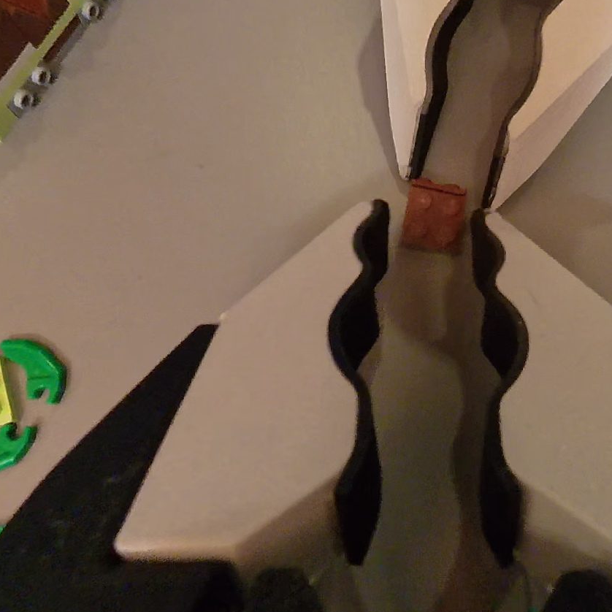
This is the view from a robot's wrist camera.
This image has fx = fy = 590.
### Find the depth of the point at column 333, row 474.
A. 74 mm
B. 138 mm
A. 74 mm

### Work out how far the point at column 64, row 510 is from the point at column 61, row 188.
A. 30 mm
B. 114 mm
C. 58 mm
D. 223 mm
B. 114 mm

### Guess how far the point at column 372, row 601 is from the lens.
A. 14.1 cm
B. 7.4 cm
A. 14.1 cm

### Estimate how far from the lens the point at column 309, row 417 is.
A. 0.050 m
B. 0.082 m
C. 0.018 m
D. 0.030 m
B. 0.082 m

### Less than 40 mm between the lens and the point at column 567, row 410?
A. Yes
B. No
B. No

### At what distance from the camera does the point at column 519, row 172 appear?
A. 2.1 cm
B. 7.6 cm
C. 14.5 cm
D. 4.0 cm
C. 14.5 cm

